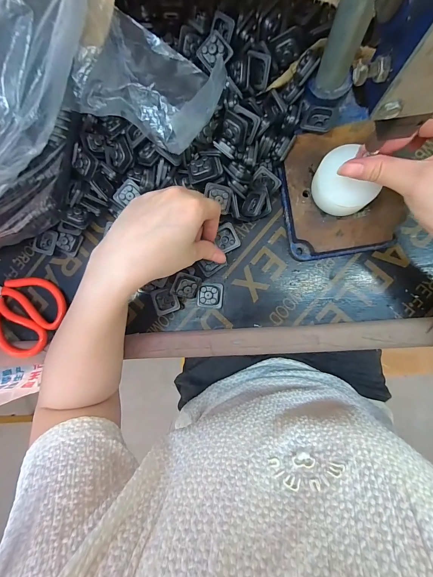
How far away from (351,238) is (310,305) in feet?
0.278

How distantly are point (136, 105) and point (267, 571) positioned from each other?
1.280ft

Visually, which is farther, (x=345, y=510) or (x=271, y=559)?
(x=345, y=510)

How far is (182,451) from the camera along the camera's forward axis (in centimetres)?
26.9

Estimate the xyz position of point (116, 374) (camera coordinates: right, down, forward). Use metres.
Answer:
(-0.119, 0.103, 0.333)

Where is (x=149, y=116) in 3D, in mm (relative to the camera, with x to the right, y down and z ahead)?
(-66, -172, 279)

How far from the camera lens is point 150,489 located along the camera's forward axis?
238 millimetres

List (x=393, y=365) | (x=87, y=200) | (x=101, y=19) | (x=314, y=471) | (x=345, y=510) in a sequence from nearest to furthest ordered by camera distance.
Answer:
(x=345, y=510) → (x=314, y=471) → (x=101, y=19) → (x=87, y=200) → (x=393, y=365)

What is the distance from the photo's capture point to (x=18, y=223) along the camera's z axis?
0.315 meters

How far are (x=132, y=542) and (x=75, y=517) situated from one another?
51 millimetres

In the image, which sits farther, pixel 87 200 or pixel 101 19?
pixel 87 200

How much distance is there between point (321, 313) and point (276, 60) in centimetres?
27.1

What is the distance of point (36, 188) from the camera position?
0.303 metres

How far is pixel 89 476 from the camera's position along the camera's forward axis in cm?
24.7

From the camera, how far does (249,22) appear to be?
0.917 feet

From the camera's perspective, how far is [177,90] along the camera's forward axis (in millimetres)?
307

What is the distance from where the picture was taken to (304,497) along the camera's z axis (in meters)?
0.219

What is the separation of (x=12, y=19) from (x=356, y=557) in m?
0.450

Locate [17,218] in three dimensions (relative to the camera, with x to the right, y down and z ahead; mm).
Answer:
(-222, -78, 311)

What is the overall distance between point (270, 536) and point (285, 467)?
56 millimetres

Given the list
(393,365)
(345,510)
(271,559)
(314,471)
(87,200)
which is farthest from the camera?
(393,365)

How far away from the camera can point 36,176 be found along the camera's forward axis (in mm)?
296

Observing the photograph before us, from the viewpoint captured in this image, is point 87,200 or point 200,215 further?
point 87,200
